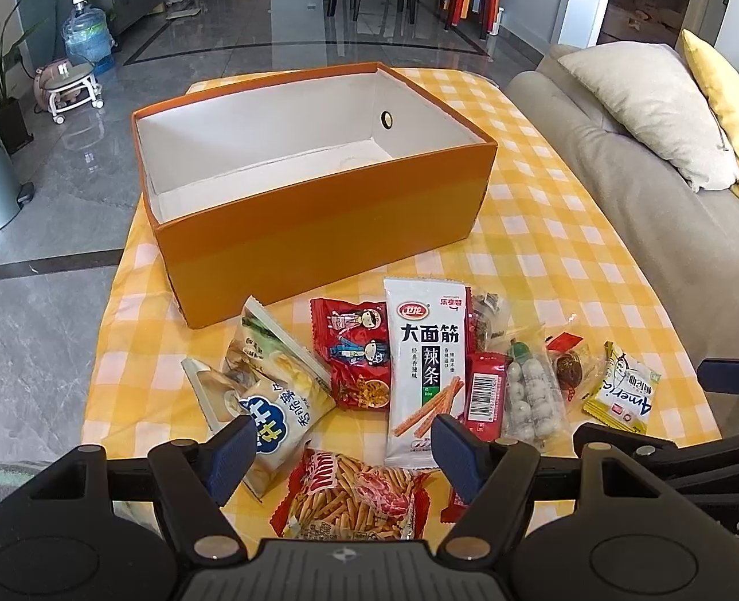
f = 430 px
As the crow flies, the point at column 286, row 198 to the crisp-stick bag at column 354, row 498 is 20 centimeters.
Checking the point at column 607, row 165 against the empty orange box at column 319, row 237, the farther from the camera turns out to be the point at column 607, row 165.
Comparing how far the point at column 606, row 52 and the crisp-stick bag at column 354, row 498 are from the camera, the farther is the point at column 606, row 52.
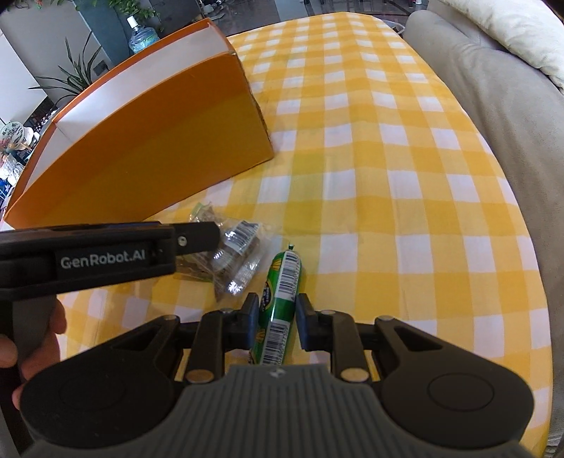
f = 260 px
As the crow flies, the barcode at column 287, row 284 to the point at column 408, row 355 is 8 centimeters.
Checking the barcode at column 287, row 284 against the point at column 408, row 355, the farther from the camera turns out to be the barcode at column 287, row 284.
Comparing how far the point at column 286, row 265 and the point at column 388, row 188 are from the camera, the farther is the point at column 388, row 188.
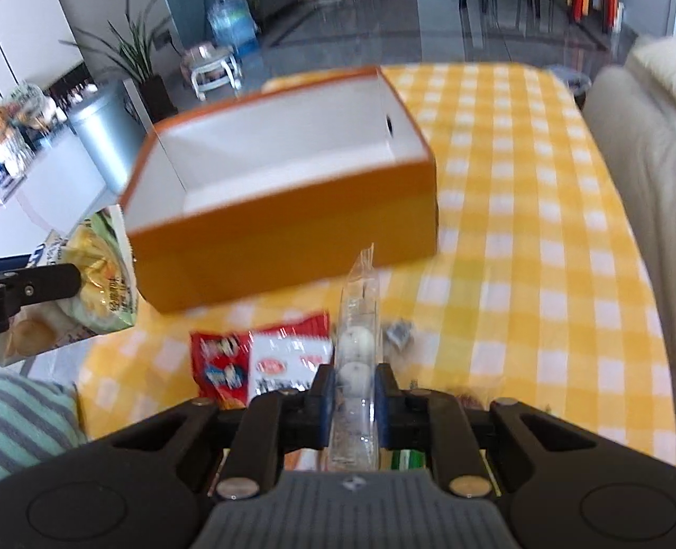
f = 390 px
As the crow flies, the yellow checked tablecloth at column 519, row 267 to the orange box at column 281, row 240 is 22 centimeters.
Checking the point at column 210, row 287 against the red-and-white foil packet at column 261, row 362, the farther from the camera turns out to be the point at column 210, row 287.
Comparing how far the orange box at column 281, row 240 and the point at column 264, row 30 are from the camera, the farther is the point at column 264, row 30.
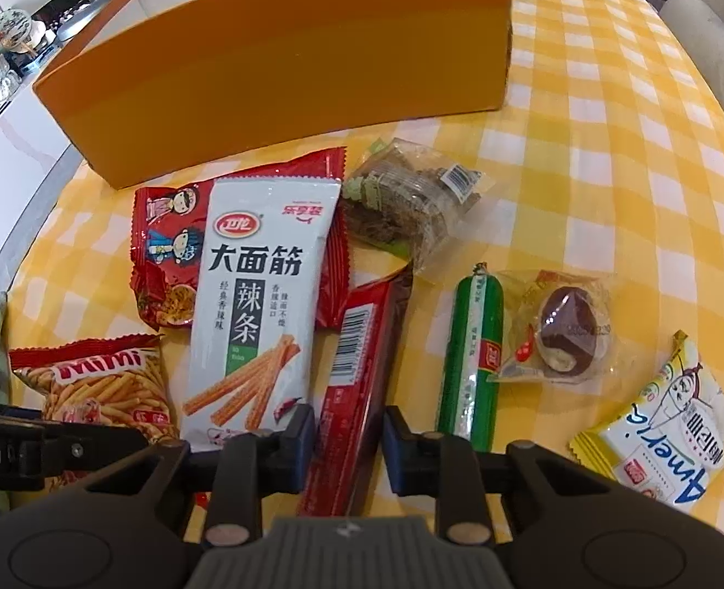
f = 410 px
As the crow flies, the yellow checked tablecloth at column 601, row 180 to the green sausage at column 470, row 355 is 15 centimeters.
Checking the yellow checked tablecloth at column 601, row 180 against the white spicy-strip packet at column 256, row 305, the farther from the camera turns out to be the yellow checked tablecloth.
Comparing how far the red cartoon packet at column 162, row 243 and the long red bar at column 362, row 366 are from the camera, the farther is the red cartoon packet.
